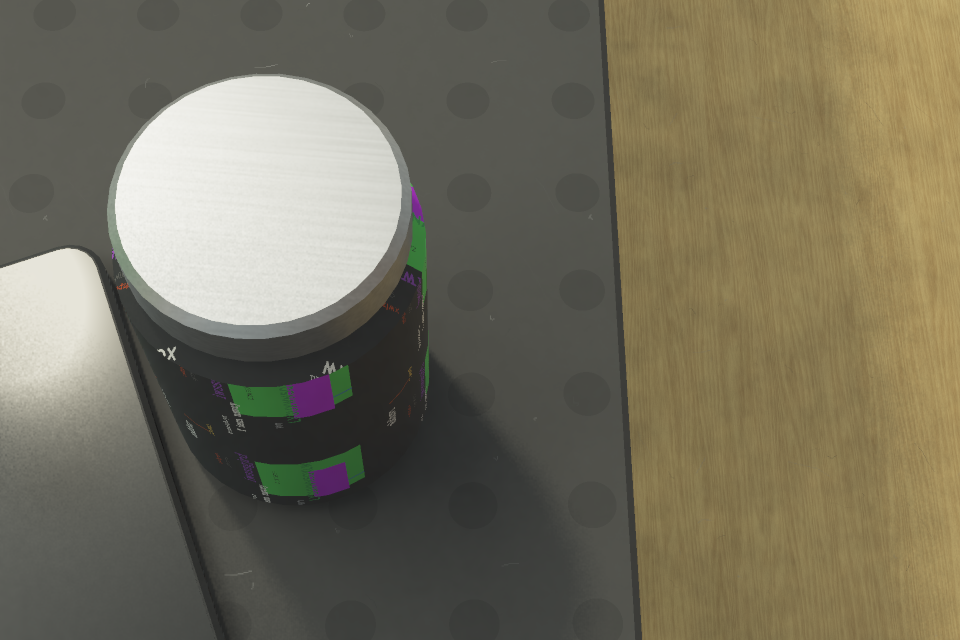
Q: Which is nearer to the camera, would you say: the jar at (277, 283) or pixel (815, 529)?
A: The jar at (277, 283).
Q: Let me know the depth of pixel (577, 49). Roughly is fine.
A: Approximately 44 cm.
Q: Estimate depth: pixel (138, 357). Roughly is fine.
A: Approximately 39 cm.
Q: If I'm looking through this camera, how far away is pixel (269, 469)? Roughly is fine.
A: Approximately 35 cm.
